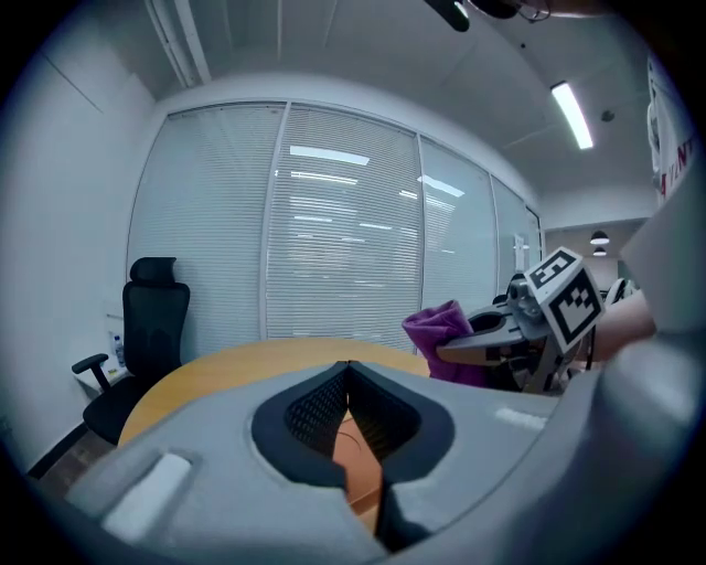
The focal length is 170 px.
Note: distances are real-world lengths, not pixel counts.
I'm wondering how far point (501, 296) is from point (327, 283). Reply in plain English.
=> In the real scene, point (327, 283) and point (501, 296) are separated by 1167 millimetres, point to point.
Range to point (501, 296)? Reply in plain English.
=> The camera is separated from point (501, 296) by 887 millimetres.
How far does the camera sit from point (434, 232)? Reply in plain English.
=> The camera depth at point (434, 232) is 1266 millimetres.
Between point (354, 278) and point (222, 227), what's the distance? Reply in plain English.
=> The actual distance between point (354, 278) and point (222, 227) is close to 913 millimetres.
How far off is point (327, 283) from whoever took this picture? Reply in plain English.
=> Looking through the camera, point (327, 283) is about 1046 millimetres away.
what depth is point (354, 278) at
Reply in plain English.
=> Looking through the camera, point (354, 278) is about 1095 millimetres away.
